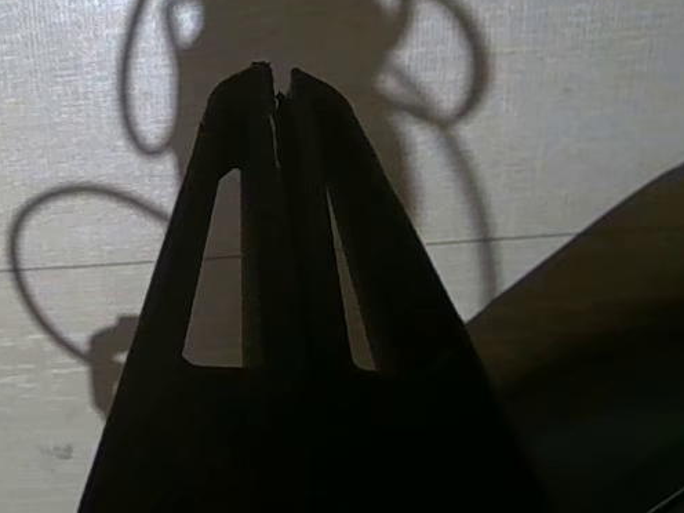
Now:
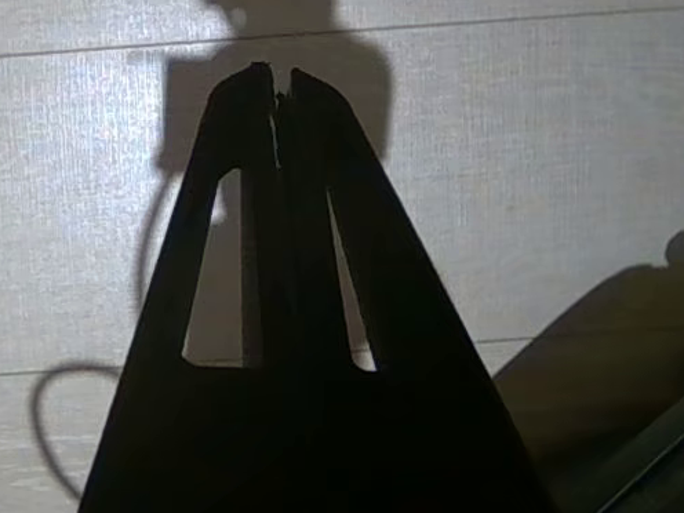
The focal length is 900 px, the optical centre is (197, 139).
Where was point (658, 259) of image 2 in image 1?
out of view
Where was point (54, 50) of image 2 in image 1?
out of view
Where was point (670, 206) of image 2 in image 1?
out of view
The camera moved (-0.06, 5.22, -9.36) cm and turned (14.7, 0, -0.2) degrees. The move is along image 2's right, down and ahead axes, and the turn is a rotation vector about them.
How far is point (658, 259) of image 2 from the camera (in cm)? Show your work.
Match in image 1: out of view, so can't triangulate
Estimated depth ≈ 54.9 cm
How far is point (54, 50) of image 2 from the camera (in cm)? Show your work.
Match in image 1: out of view, so can't triangulate
Estimated depth ≈ 54.4 cm
